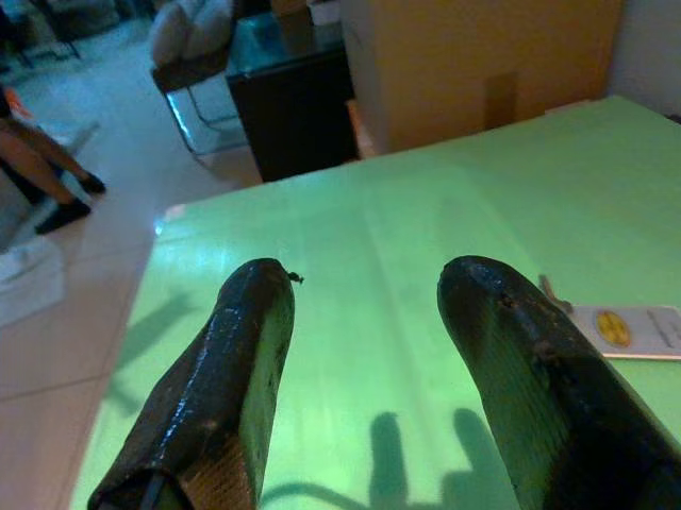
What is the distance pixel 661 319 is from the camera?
0.945ft

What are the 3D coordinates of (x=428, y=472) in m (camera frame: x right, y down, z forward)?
(0.048, 0.127, 0.243)

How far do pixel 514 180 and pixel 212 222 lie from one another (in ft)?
1.04

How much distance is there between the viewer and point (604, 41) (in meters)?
0.49

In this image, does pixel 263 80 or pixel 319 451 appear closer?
pixel 319 451

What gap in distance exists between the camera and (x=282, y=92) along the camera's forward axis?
2.744ft

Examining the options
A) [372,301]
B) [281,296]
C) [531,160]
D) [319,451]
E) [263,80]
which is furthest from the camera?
[263,80]

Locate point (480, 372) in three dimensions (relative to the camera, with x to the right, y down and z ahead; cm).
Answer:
(2.7, 2.5, 8.6)

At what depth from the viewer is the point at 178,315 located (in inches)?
14.57

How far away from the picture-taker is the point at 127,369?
0.34 metres

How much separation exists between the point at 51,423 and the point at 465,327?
1087mm

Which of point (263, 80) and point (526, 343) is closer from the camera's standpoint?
point (526, 343)

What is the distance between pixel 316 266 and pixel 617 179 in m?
0.29

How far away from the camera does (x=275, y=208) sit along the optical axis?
46.1 centimetres

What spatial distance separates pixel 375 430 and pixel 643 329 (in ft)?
0.62

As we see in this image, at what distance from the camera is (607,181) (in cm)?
40.2

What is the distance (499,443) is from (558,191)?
376mm

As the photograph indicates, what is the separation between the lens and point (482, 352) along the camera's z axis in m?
0.08

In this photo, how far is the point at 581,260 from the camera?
1.102ft

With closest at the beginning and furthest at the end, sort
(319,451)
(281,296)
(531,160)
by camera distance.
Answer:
(281,296)
(319,451)
(531,160)

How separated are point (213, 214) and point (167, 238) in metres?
0.06

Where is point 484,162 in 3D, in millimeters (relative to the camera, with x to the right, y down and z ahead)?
(150, -94, 456)

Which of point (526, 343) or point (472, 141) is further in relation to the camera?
point (472, 141)
